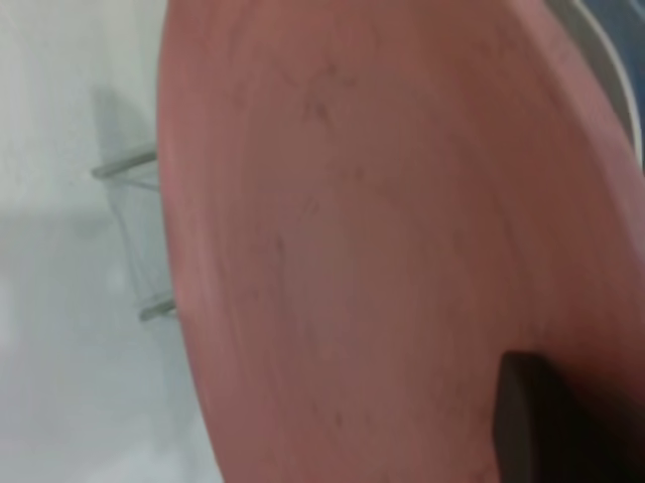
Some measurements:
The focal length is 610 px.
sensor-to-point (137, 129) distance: 34.6 cm
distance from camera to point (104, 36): 33.6 cm
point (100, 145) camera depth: 33.8 cm
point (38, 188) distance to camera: 32.4 cm
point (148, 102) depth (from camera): 34.8 cm
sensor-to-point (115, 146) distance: 34.2 cm
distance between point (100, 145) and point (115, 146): 0.8 cm
